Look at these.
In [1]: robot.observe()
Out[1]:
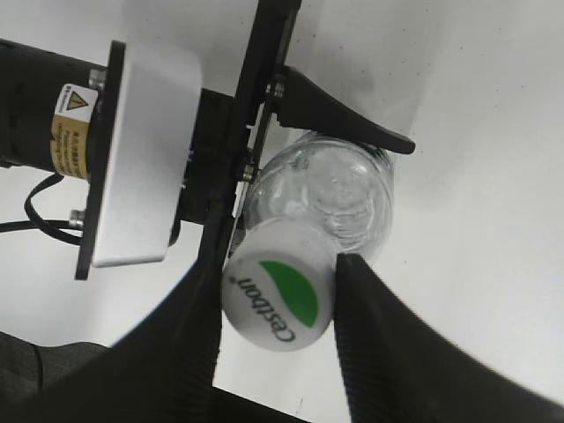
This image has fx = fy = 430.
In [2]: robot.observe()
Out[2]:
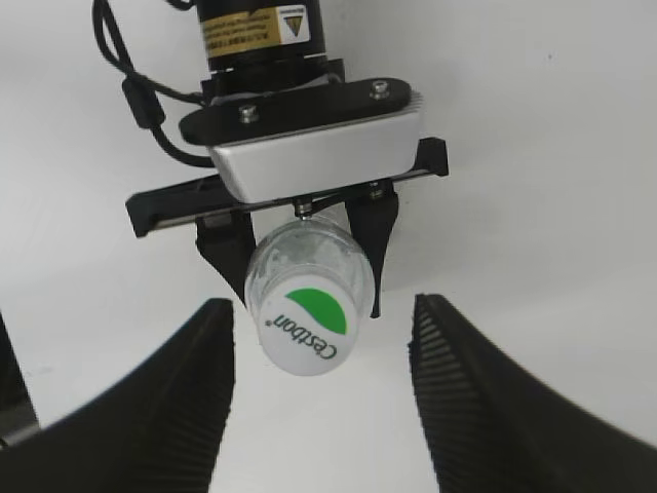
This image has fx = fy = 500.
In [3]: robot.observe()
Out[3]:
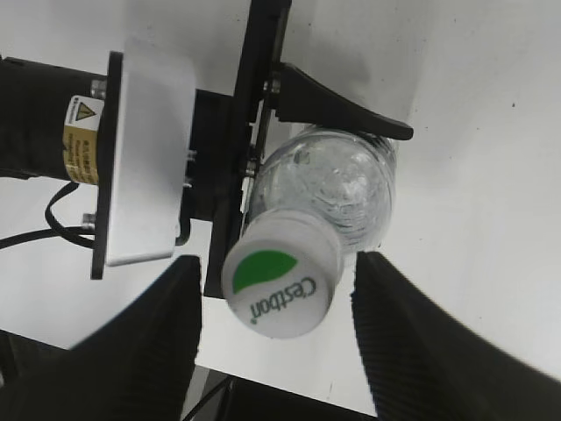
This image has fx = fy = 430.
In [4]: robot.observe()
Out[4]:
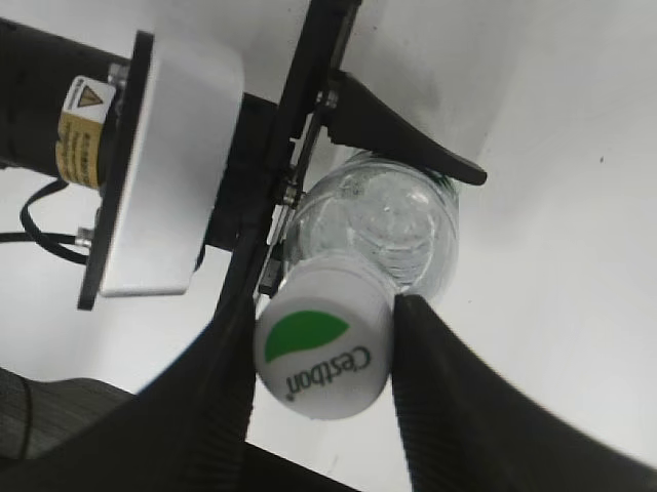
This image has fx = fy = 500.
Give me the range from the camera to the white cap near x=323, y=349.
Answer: Around 112 millimetres.
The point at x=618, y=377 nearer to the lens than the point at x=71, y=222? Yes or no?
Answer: yes
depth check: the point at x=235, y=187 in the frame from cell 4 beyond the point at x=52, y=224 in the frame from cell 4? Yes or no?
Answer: no
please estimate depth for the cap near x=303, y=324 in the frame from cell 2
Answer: I'd say 160 millimetres.
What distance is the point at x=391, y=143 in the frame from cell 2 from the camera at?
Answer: The camera is 176 millimetres from the point at x=391, y=143 in the frame from cell 2.
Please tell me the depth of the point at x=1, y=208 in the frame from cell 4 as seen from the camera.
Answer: Somewhere near 340 millimetres.
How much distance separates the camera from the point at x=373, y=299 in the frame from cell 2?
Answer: Looks like 248 millimetres.
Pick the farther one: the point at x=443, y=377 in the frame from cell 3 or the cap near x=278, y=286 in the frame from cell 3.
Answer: The cap near x=278, y=286 in the frame from cell 3, it's more distant.
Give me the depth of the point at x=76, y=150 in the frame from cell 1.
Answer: It's 195 millimetres away.
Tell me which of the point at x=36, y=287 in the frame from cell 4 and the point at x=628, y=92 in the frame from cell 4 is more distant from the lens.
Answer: I think the point at x=36, y=287 in the frame from cell 4.
